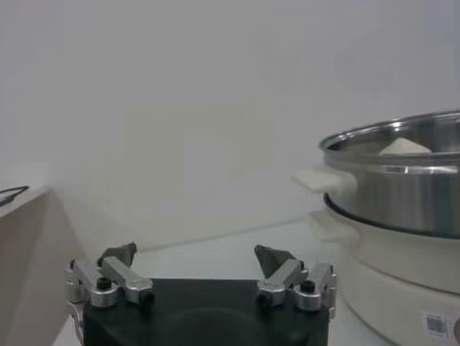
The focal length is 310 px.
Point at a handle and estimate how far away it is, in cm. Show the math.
Position in the image: (322, 180)
Endpoints: (292, 177), (355, 183)
Span in pixels = sqrt((355 - 292)^2 + (183 - 177)^2) = 63 px
Actual span: about 7.4 cm
Depth = focal length * actual span / span in pixels = 310 * 7.4 / 63 = 36.4 cm
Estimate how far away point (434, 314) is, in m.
0.289
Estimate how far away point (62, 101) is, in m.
0.680
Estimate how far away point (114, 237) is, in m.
0.738
